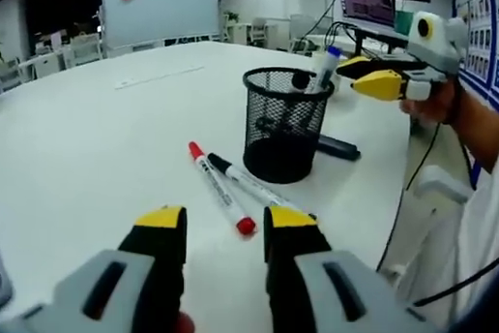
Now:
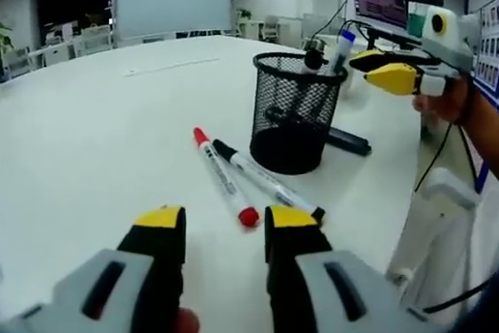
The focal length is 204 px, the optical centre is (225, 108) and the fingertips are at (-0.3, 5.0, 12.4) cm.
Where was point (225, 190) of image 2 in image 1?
[223, 201]
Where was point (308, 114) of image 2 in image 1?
[297, 126]
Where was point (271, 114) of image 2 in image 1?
[262, 125]
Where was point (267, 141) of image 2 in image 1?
[259, 152]
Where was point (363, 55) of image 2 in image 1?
[350, 62]
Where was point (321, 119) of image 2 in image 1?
[311, 129]
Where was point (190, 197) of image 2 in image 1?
[189, 205]
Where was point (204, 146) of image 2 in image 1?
[200, 160]
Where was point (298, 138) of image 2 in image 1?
[289, 148]
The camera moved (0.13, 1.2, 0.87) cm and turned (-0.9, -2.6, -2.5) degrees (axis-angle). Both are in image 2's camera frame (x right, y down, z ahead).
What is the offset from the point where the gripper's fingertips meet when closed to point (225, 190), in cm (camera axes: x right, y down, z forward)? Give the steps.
In image 1: (223, 201)
Lens distortion: small
With the camera's turn undone = (223, 201) rotated by (0.9, 2.6, 2.5) degrees = (228, 197)
Shift in y = 197 − 190 = 7 px, too small to triangulate
Estimated depth ≈ 15.8 cm
Right of the camera ≈ 0.1 cm
Down from the camera ≈ 6.7 cm
Offset = (right, down, depth) − fingertips = (0.1, 6.7, 15.8) − (-0.3, 5.0, 12.4) = (0.4, 1.7, 3.4) cm
Would the fingertips close on that exact spot? no
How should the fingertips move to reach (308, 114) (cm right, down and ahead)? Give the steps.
In image 1: (297, 126)
Lens distortion: too large to triangulate
Estimated depth ≈ 15.5 cm
Right of the camera ≈ 6.7 cm
Down from the camera ≈ 0.5 cm
Offset = (right, down, depth) − fingertips = (6.7, 0.5, 15.5) − (-0.3, 5.0, 12.4) = (7.0, -4.5, 3.1) cm
Would the fingertips close on that exact spot? no
